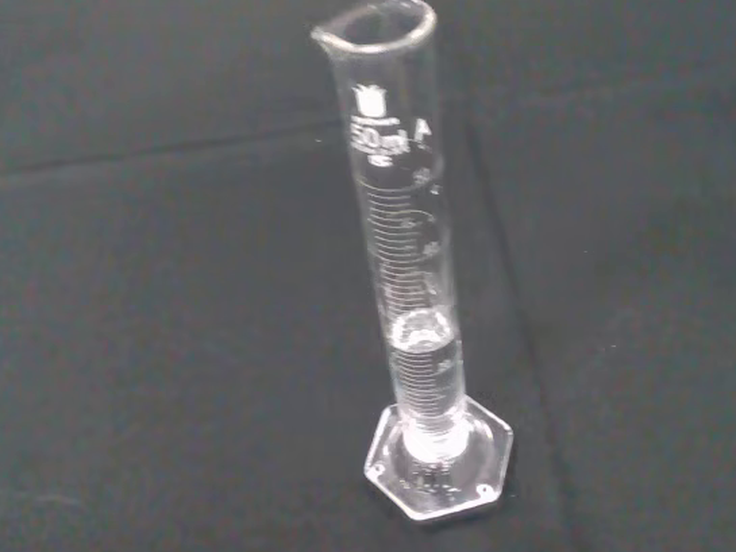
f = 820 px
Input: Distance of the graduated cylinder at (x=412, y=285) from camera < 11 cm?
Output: nope
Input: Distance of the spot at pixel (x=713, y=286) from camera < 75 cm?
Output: yep
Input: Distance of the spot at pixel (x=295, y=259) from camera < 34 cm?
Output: nope
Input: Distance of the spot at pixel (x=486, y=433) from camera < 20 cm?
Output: nope
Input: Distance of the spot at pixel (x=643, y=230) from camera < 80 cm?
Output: yep
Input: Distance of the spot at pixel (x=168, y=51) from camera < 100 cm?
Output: yep
